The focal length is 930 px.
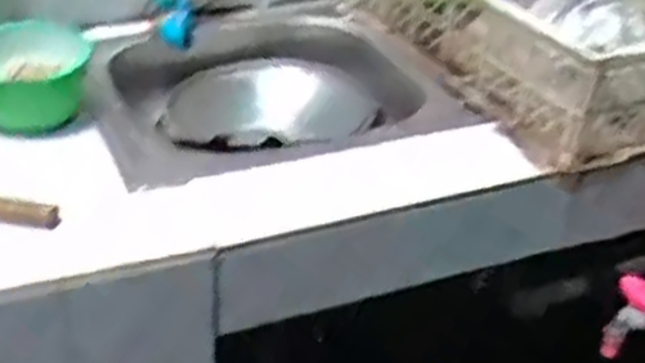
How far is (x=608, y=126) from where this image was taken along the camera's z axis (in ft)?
3.243

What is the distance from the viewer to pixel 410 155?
984 mm

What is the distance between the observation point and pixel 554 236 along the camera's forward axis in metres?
1.000

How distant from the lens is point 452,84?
1147mm

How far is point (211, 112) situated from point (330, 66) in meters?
0.181

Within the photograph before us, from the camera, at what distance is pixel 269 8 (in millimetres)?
1326

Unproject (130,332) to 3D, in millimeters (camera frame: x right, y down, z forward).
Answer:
(-187, 147, 889)

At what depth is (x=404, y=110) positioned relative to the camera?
1233 millimetres

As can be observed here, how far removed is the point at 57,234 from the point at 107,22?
0.414m

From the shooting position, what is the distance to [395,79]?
1.241m

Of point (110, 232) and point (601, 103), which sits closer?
point (110, 232)

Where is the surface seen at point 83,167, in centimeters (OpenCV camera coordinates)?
(-24.1, -1.4, 92.1)

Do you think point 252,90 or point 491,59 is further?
point 252,90

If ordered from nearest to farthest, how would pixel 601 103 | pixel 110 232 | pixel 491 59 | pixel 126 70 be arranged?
pixel 110 232 < pixel 601 103 < pixel 491 59 < pixel 126 70

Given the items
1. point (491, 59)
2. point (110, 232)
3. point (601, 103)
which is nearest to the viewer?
point (110, 232)

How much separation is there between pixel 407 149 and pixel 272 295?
21.5 cm

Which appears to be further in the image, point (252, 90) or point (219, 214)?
point (252, 90)

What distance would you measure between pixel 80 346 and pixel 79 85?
0.286 m

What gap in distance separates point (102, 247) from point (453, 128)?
0.410m

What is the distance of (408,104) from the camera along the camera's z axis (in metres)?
1.226

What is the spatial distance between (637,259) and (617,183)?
0.503 ft

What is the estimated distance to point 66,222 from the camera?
870 millimetres

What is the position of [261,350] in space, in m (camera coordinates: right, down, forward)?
(-0.102, 0.284, 1.547)
